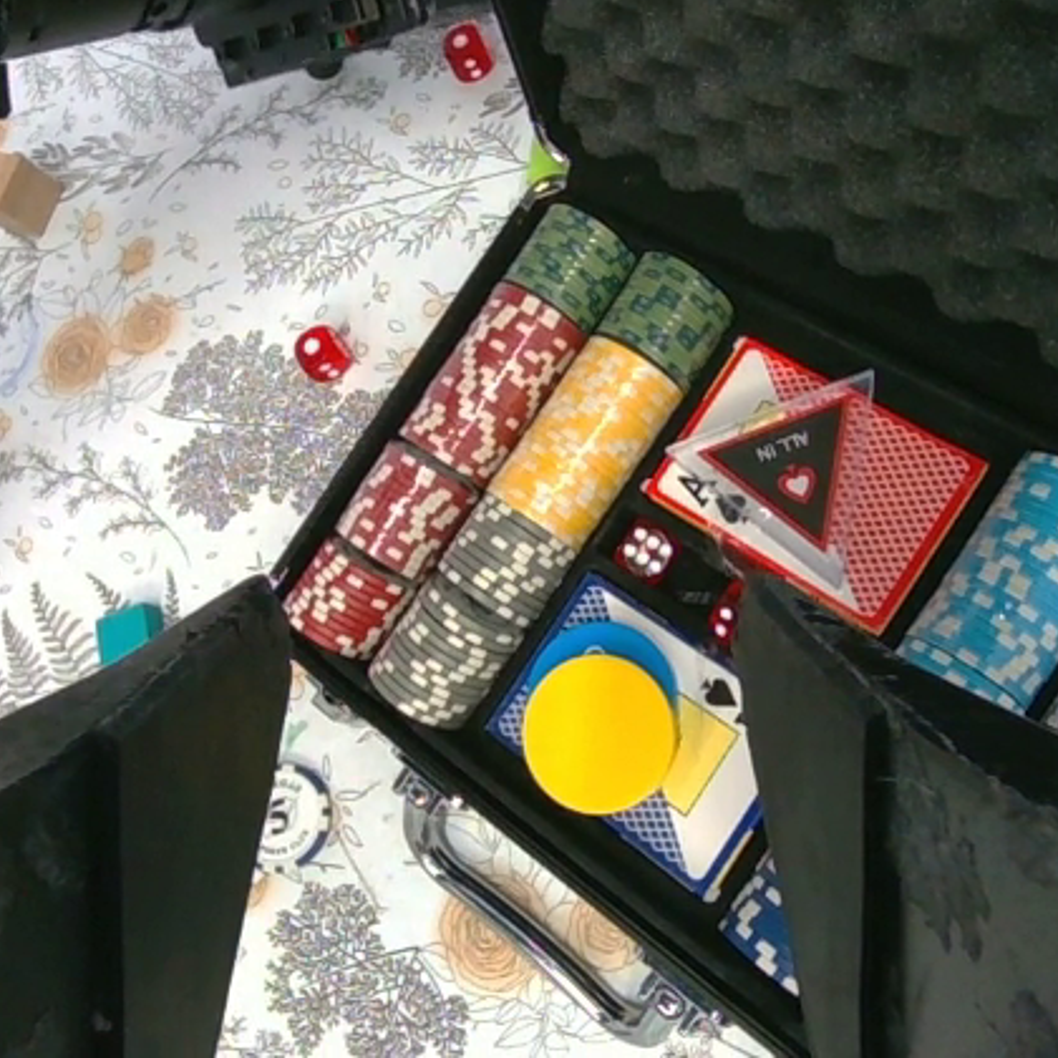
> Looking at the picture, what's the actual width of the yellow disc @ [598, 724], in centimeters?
Something like 4.8 cm.
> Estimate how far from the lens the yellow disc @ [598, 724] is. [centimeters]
34.8 cm.
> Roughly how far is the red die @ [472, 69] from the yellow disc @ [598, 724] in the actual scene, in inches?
11.6 in
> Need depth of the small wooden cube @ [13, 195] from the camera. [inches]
21.0 in or so.
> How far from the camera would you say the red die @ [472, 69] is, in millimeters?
Estimated at 481 mm.
